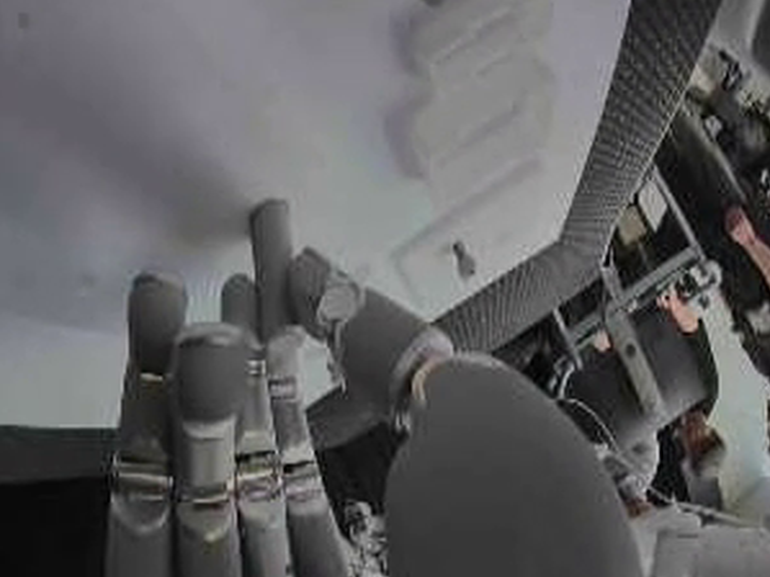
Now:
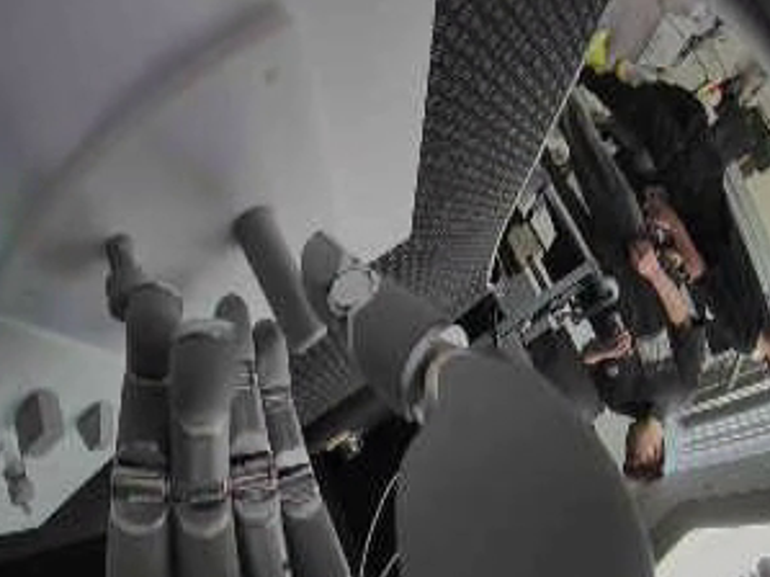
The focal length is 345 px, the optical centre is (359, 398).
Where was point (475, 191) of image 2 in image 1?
[618, 160]
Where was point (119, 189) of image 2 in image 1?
[454, 110]
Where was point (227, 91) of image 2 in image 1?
[523, 66]
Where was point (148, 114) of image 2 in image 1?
[486, 67]
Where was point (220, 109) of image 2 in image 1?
[516, 76]
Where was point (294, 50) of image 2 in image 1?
[556, 48]
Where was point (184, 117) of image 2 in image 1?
[500, 75]
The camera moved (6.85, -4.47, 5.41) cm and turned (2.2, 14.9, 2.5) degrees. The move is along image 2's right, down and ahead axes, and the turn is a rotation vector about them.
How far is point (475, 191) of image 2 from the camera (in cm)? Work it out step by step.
In image 1: (618, 160)
Lens distortion: too large to triangulate
Depth ≈ 22.5 cm
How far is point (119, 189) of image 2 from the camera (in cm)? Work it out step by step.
In image 1: (454, 110)
Lens distortion: too large to triangulate
Depth ≈ 7.5 cm
